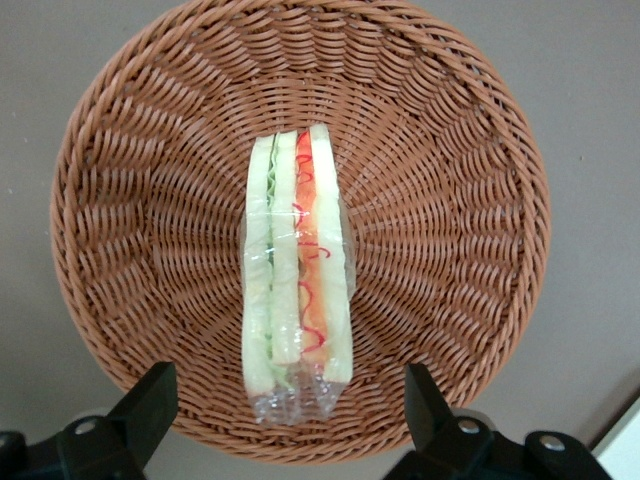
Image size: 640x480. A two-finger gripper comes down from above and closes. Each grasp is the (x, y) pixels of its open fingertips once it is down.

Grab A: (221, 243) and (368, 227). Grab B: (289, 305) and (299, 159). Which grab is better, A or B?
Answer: A

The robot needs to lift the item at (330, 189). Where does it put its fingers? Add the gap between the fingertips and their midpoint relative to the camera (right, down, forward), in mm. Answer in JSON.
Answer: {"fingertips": [[211, 322], [391, 305]], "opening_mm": 88, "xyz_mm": [-10, 33, 188]}

